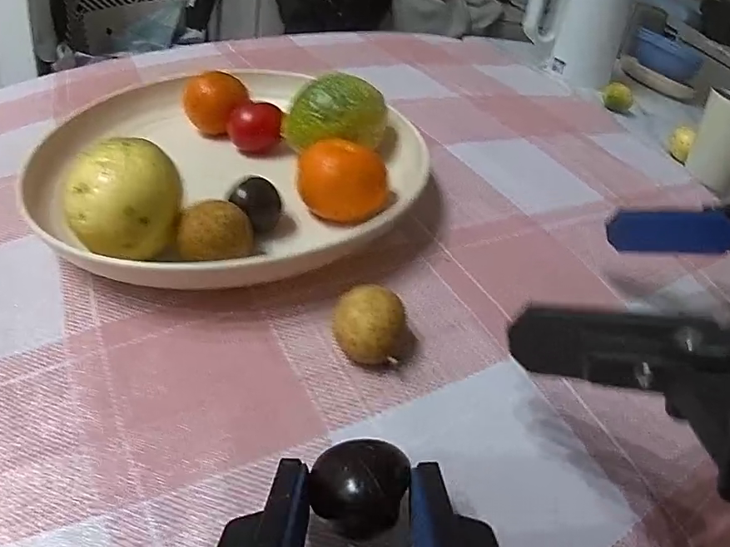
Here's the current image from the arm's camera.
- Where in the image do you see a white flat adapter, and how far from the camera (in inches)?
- No white flat adapter visible.
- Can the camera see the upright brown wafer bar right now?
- No.
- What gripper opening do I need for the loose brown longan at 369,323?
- 1.1 inches.
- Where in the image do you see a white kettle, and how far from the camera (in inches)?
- 581,22, 31.3 inches
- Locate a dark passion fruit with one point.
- 360,485
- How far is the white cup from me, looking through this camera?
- 22.1 inches.
